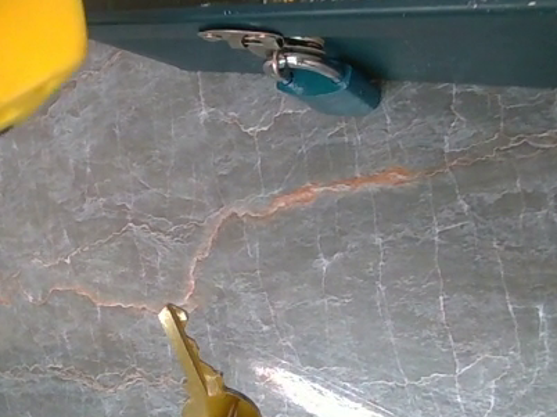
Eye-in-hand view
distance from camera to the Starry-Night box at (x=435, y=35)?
approximately 11.1cm
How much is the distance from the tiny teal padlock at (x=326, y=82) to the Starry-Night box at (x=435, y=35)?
approximately 5.1cm
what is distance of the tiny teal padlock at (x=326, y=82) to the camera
approximately 15.9cm
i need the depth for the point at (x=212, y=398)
approximately 9.1cm
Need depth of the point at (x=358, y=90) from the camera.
approximately 16.6cm
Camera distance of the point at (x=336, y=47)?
approximately 13.9cm
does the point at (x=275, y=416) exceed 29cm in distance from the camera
no
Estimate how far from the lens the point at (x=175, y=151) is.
approximately 22.7cm
